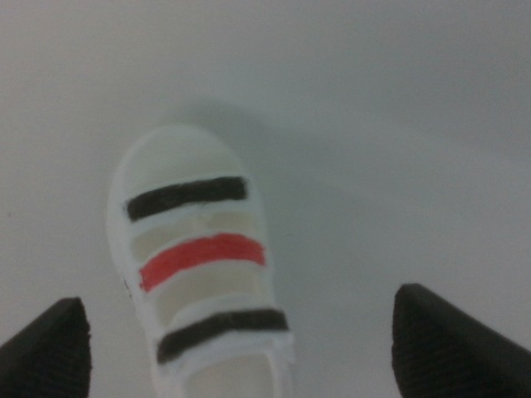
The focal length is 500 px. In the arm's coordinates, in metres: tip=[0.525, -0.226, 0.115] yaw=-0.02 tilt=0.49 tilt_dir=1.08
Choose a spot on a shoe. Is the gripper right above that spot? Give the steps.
Shoe: at (197, 275)
Where the gripper would land: (217, 309)
Error right in the picture ≈ -0.004 m
Error up in the picture ≈ 0.011 m
Picture right, in the arm's axes = (cos(yaw), sin(yaw)) = (cos(-0.02), sin(-0.02)) = (1.000, -0.020)
Picture up, in the arm's axes = (-sin(yaw), cos(yaw)) = (0.020, 1.000)
Move = error right * picture right + error up * picture up = -0.004 * (1.000, -0.020) + 0.011 * (0.020, 1.000) = (-0.004, 0.011) m
Target = tip + move = (0.525, -0.226) + (-0.004, 0.011) = (0.521, -0.215) m
Distance to move = sqrt((-0.004)^2 + 0.011^2) = 0.012 m
Lined up (within 0.02 m)? 0.012 < 0.02, so yes
